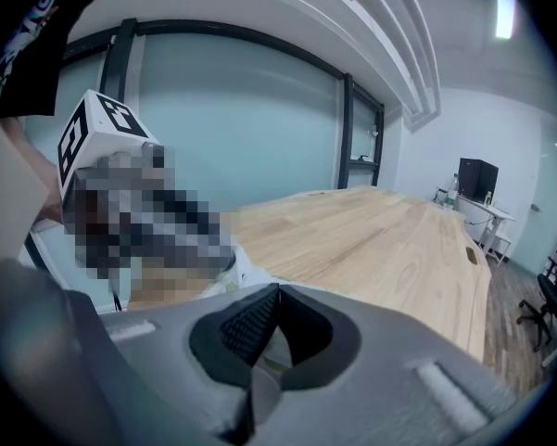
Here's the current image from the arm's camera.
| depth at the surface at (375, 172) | 1.77 m |
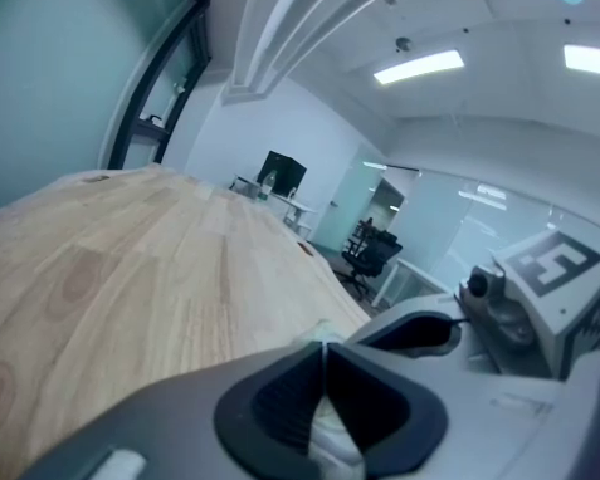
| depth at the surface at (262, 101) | 2.69 m |
